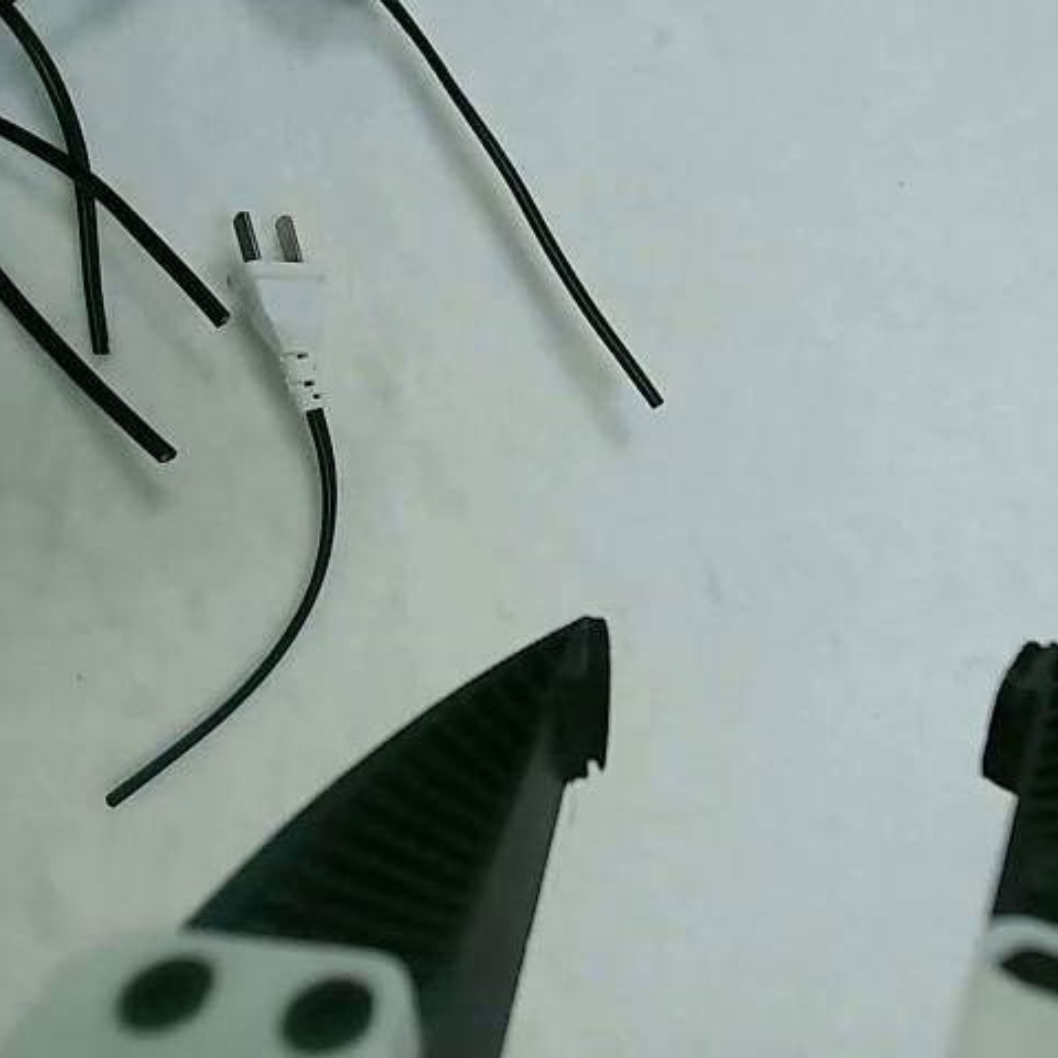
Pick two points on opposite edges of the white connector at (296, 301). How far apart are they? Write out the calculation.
Actual size ≈ 2.1 cm
Edge pixels: (254, 325), (323, 286)
Size in the image = √((323 - 254)² + (325 - 286)²) = 79 px
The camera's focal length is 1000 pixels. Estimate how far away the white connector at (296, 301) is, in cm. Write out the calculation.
Distance = focal length × actual size / size in the image = 1000 × 2.1 / 79 = 26.6 cm
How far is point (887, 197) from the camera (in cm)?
30.4
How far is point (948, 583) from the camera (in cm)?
30.9
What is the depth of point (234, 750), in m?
0.28
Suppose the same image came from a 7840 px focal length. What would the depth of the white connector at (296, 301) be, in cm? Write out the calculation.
Distance = focal length × actual size / size in the image = 7840 × 2.1 / 79 = 208.4 cm
